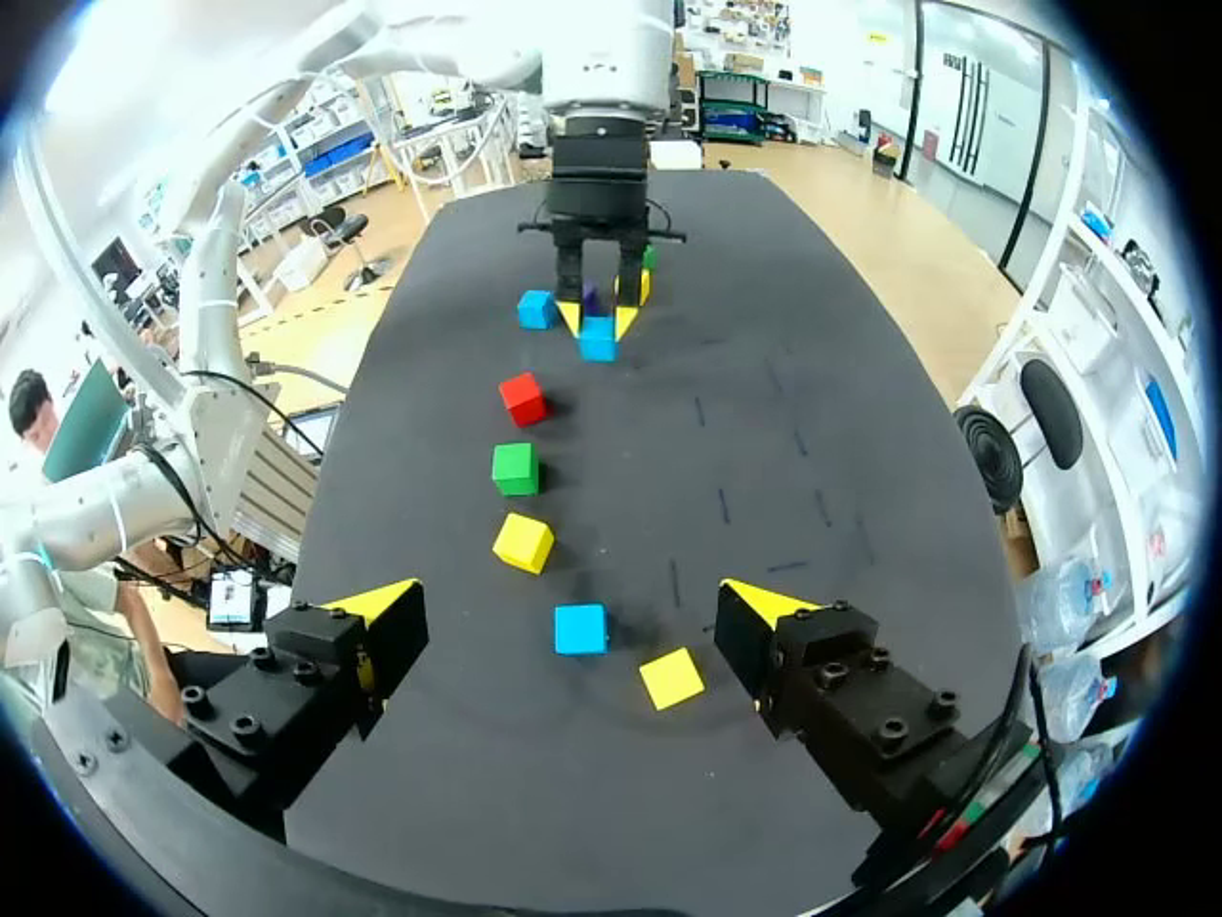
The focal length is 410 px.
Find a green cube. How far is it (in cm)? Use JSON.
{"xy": [516, 459], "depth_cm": 30.3}
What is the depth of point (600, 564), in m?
0.282
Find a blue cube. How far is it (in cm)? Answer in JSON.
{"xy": [579, 621], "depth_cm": 23.2}
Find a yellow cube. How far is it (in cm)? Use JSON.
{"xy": [524, 543], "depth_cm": 26.5}
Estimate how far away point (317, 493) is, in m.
0.345
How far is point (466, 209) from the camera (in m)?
0.665
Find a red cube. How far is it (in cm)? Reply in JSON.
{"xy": [520, 392], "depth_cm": 34.0}
